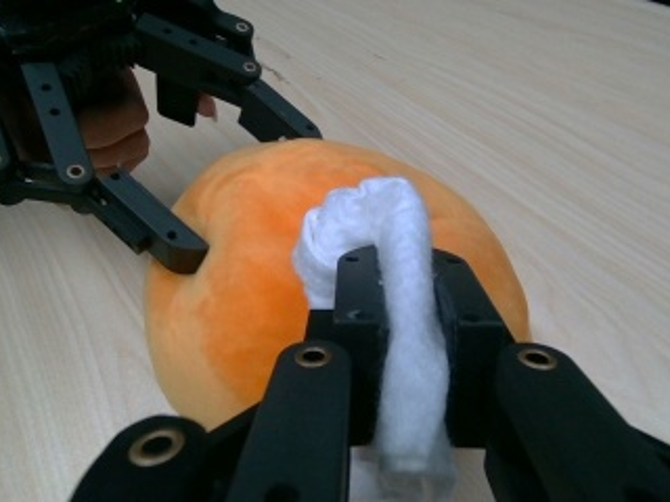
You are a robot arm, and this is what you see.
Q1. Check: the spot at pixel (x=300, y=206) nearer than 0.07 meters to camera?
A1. no

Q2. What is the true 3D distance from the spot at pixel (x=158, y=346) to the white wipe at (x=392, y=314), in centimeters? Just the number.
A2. 8.9

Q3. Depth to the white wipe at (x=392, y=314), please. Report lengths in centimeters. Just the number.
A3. 8.2

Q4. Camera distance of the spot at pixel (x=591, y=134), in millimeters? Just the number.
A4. 297

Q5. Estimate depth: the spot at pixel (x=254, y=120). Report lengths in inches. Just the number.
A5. 7.6

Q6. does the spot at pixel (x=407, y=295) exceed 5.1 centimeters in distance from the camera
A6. yes

